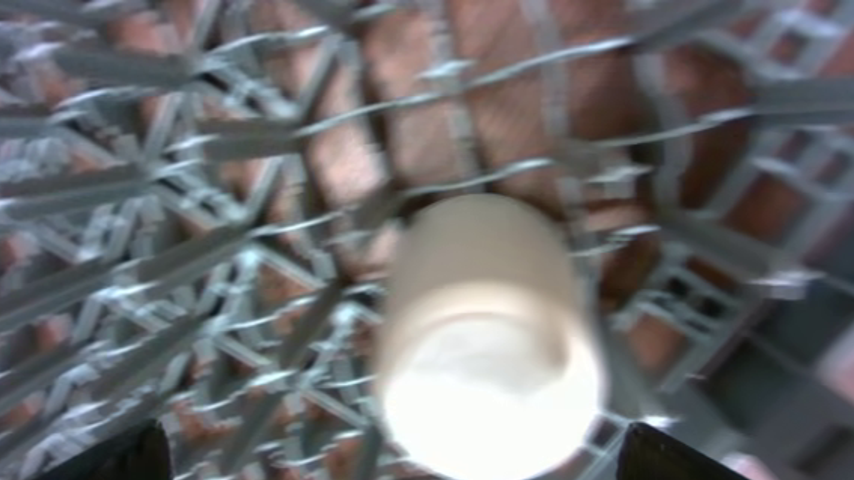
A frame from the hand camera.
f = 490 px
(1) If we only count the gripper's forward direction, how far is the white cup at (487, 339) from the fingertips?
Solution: Approx. 4.6 centimetres.
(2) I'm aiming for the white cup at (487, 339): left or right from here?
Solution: right
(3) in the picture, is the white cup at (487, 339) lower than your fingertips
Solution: No.
